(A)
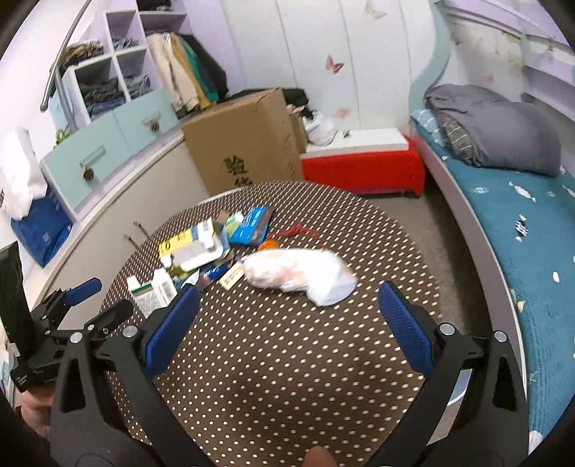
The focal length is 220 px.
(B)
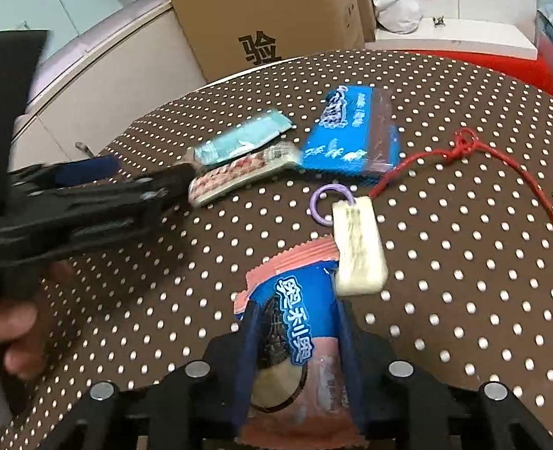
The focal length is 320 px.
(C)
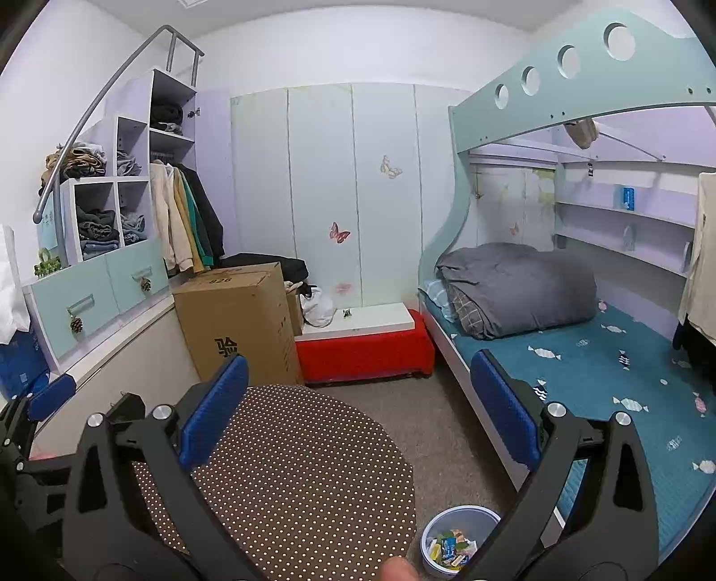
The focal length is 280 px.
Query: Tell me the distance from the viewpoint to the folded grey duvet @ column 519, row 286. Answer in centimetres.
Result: I'd say 118.5 cm.
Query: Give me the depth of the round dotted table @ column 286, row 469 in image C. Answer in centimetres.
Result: 36.4 cm, roughly.
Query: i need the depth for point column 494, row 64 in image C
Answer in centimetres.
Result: Close to 139.9 cm.
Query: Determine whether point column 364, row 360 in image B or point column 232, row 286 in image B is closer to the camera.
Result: Point column 364, row 360 in image B, it seems.
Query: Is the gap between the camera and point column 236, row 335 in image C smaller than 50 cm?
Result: No
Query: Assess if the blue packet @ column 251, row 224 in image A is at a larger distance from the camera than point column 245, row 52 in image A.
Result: No
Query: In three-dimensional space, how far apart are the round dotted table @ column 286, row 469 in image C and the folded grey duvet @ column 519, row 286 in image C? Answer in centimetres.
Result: That's roughly 124.7 cm.
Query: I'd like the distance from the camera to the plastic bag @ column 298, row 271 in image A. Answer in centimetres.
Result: Around 24.1 cm.
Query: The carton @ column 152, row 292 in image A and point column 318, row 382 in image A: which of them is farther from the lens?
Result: The carton @ column 152, row 292 in image A is more distant.
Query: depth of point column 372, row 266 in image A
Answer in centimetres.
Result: Point column 372, row 266 in image A sits about 25.9 cm away.
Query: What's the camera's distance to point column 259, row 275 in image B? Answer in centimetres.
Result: 13.1 cm or so.
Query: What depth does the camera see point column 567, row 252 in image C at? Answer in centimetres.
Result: Close to 130.0 cm.
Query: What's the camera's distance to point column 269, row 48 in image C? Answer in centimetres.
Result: Around 130.8 cm.
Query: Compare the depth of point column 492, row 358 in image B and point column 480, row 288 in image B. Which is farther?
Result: Point column 480, row 288 in image B, it's more distant.
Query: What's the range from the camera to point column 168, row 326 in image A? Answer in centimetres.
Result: Its depth is about 7.2 cm.
